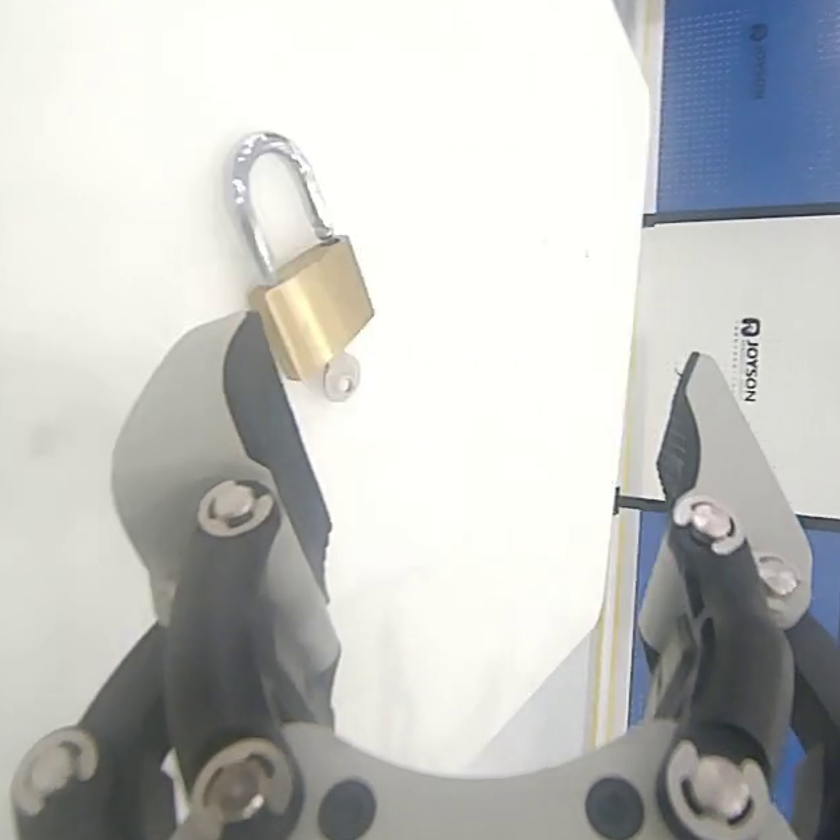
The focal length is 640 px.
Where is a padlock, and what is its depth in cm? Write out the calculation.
Pixel: (315, 301)
Opposite edges: (252, 134), (344, 397)
Size in the image = √((344 - 252)² + (397 - 134)²) = 279 px
Physical size ≈ 9.8 cm
Distance = focal length · physical size / size in the image = 640 · 9.8 / 279 = 22.5 cm
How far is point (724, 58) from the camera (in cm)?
318.7
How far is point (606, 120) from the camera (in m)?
0.575
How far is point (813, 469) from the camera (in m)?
2.899
